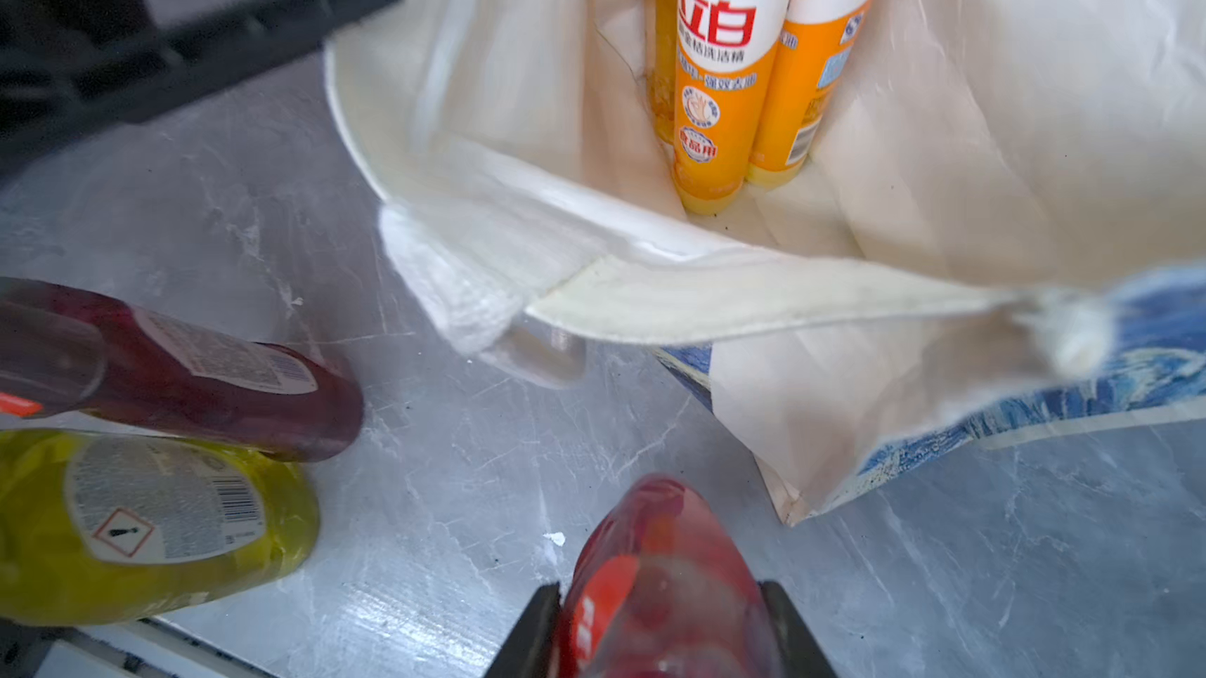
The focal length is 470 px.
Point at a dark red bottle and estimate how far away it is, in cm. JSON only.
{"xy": [288, 395], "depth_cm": 26.1}
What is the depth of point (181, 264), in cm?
35.7
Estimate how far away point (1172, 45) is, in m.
0.136
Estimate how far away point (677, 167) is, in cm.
33.3
